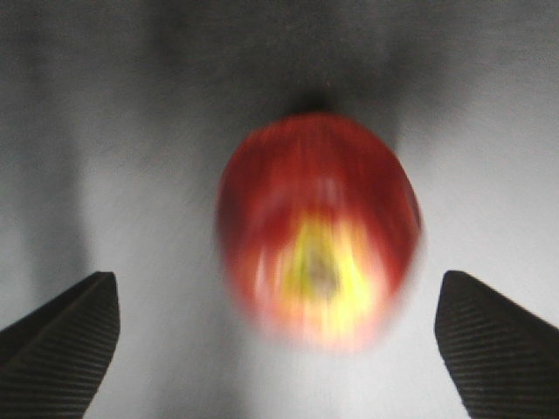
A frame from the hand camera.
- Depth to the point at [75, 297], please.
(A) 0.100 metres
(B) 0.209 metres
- A
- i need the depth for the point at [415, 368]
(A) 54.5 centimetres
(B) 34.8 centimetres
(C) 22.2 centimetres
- C
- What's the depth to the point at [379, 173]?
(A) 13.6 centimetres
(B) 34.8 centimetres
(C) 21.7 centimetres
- A
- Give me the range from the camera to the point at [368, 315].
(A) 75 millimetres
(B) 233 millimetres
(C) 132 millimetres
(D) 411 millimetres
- C
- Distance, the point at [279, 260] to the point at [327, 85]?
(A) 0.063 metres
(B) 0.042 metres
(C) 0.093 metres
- C
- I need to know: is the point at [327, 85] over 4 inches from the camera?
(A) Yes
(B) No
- A
